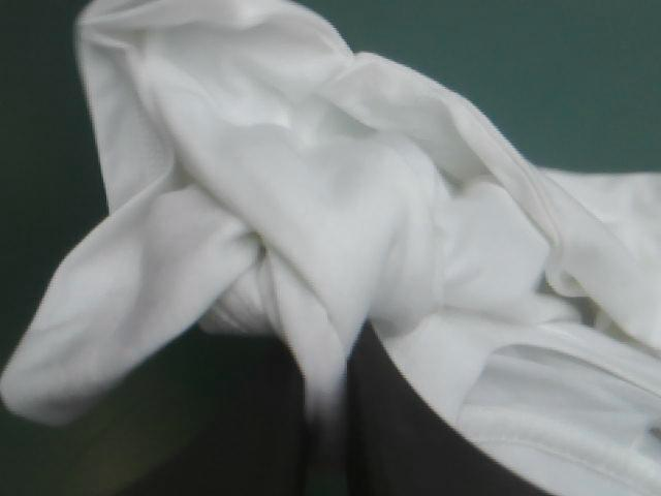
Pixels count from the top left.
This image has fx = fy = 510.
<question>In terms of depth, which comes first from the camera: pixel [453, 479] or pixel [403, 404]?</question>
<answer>pixel [453, 479]</answer>
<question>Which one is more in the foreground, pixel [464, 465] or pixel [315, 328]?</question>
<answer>pixel [464, 465]</answer>
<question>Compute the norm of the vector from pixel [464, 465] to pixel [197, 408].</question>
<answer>25.9 cm</answer>
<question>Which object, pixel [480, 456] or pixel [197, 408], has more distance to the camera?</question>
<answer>pixel [197, 408]</answer>
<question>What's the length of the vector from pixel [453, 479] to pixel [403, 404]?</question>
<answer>2.1 cm</answer>
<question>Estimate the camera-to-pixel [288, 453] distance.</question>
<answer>6.8 cm</answer>
